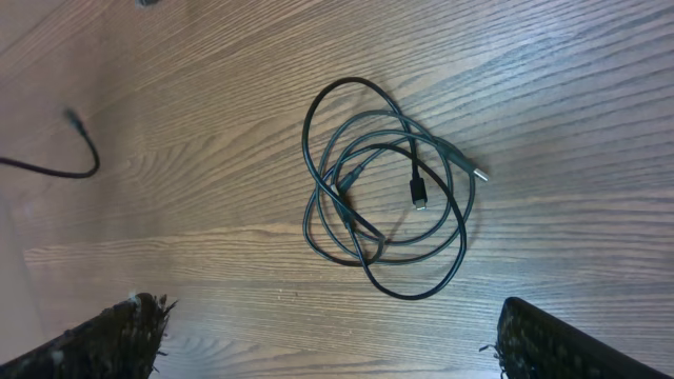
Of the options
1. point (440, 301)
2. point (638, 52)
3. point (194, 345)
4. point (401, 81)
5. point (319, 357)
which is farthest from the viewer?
point (194, 345)

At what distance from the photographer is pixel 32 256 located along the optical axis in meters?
0.73

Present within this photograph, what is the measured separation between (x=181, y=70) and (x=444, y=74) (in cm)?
32.4

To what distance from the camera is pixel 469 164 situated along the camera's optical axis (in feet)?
0.95

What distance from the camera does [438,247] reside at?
1.050ft

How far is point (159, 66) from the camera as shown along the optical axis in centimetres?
44.7

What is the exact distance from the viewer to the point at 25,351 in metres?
0.84

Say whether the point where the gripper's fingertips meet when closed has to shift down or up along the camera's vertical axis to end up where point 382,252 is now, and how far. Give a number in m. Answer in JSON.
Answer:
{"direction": "down", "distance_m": 0.031}

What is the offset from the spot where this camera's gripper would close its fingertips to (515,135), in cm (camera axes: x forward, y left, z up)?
(18.0, -14.7, 7.7)

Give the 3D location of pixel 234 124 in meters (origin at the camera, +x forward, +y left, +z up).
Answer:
(0.407, 0.119, 0.075)

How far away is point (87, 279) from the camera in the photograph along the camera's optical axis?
2.097 feet

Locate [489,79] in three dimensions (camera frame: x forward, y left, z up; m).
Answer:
(0.276, -0.126, 0.088)

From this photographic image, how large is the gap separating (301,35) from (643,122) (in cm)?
29.3

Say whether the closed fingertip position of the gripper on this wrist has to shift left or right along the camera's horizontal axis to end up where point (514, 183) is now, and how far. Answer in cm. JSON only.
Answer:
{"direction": "right", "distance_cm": 15.0}

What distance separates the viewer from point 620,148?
0.25 m

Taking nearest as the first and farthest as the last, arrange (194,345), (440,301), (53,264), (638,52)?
1. (638,52)
2. (440,301)
3. (194,345)
4. (53,264)

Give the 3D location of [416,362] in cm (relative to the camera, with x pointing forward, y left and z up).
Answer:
(35.5, -8.6, -18.3)

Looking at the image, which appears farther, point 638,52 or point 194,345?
point 194,345

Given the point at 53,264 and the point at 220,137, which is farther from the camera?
the point at 53,264

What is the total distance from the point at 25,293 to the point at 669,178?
1122 mm

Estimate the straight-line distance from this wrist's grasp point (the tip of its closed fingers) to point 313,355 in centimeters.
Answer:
36.6

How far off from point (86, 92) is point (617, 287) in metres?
0.70

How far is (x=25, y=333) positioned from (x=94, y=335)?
42.59 inches

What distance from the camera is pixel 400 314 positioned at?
13.87 inches

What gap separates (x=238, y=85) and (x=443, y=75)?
0.23 m

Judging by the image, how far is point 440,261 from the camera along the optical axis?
32.3 cm

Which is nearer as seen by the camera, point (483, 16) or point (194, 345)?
point (483, 16)
